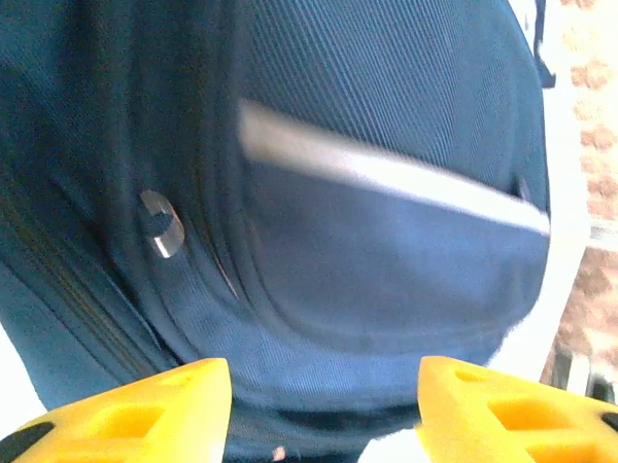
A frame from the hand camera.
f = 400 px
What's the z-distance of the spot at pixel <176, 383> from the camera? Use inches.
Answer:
3.1 in
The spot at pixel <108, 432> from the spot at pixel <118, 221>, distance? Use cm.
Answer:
6.5 cm
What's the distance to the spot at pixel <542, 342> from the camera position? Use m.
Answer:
0.717 m
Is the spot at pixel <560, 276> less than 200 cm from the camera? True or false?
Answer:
true
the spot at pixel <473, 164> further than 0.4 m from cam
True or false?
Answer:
false
